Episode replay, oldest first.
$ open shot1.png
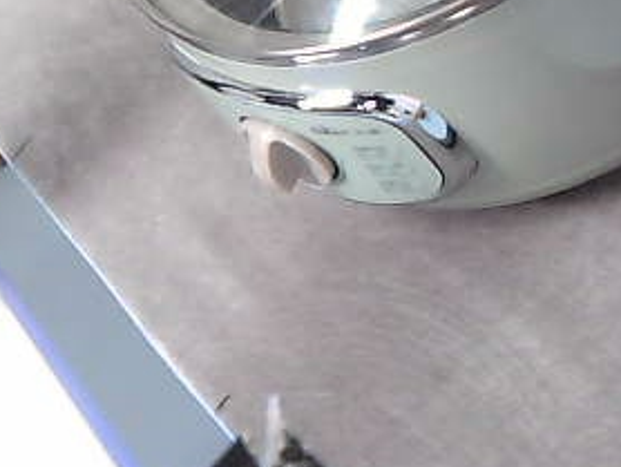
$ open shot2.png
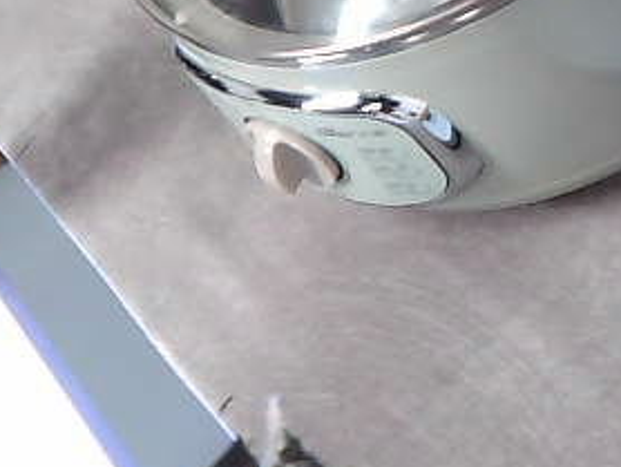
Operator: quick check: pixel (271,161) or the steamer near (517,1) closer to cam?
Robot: steamer near (517,1)
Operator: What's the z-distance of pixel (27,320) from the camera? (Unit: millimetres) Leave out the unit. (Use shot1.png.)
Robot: 613
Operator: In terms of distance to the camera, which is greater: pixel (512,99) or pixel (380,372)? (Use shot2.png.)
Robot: pixel (380,372)
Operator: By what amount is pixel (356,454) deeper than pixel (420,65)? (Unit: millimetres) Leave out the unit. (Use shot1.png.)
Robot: 94
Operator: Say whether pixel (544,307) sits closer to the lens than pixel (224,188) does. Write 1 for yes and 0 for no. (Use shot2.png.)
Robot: 1
